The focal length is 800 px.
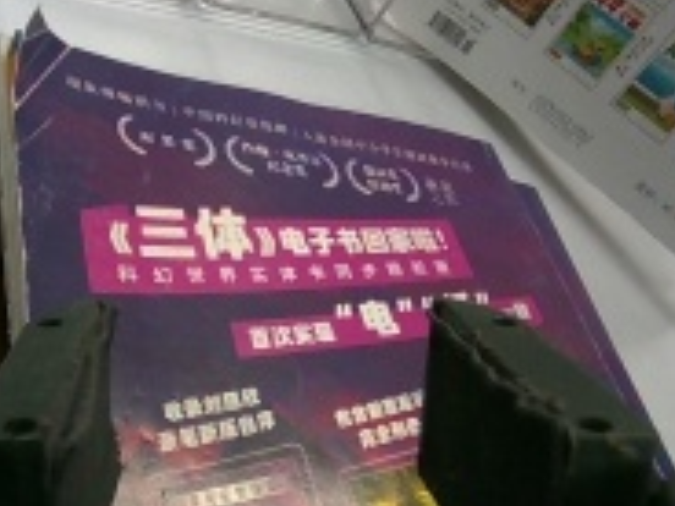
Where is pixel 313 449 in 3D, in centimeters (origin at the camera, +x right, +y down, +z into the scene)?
(-0.6, 4.6, 18.6)

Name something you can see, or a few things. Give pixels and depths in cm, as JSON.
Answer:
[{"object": "purple cover", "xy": [291, 258], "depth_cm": 22.1}]

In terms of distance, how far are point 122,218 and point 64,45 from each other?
57 mm

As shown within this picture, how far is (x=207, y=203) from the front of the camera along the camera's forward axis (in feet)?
0.70

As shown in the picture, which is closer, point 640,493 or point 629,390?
point 640,493

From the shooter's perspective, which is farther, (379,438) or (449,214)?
(449,214)

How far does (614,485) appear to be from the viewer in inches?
2.94

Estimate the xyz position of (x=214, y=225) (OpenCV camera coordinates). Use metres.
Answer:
(-0.033, -0.007, 0.211)

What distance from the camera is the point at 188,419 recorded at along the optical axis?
0.17 m

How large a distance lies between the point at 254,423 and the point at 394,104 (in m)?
0.19

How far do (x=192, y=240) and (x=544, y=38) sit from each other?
20.6cm

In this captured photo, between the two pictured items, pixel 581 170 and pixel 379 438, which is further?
pixel 581 170

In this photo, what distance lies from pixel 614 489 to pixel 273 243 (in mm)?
153

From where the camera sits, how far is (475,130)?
1.184 feet

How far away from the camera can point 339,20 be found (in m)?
0.35

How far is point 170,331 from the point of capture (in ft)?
0.60

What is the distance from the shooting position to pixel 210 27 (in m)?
0.30

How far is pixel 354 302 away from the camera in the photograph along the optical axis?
0.735ft
